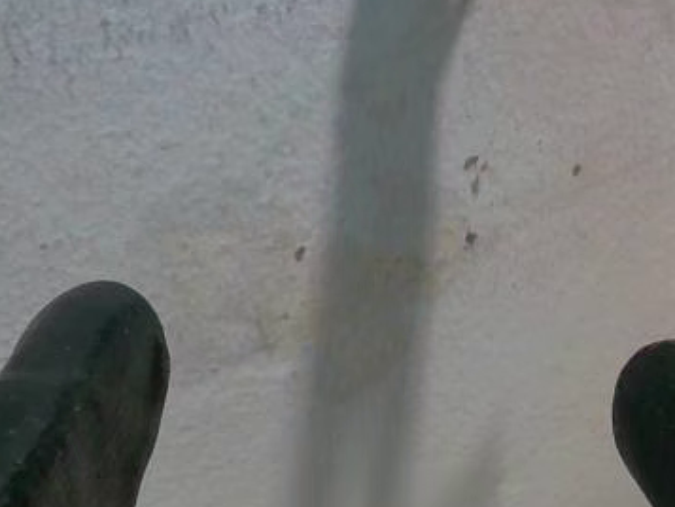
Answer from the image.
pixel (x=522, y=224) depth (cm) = 27.7
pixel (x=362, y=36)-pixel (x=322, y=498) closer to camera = pixel (x=362, y=36)
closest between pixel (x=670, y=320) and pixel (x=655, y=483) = pixel (x=655, y=483)
